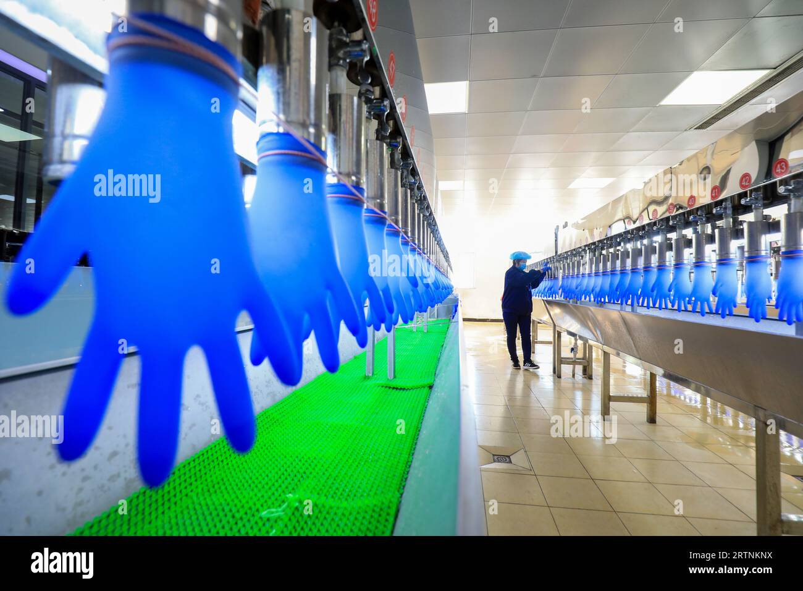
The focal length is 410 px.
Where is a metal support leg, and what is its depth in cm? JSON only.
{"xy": [767, 478], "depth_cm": 180.3}
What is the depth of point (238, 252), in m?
0.572
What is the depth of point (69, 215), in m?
0.526
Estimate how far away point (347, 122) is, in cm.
89.4
